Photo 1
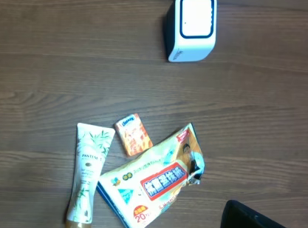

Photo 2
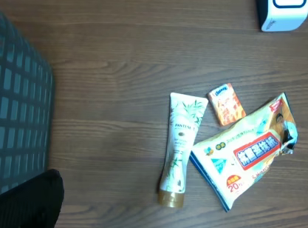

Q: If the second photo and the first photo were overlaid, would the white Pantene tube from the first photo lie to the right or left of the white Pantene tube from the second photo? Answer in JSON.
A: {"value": "left"}
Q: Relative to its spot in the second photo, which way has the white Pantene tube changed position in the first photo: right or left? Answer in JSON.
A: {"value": "left"}
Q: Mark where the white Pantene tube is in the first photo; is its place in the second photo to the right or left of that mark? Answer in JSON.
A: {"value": "right"}
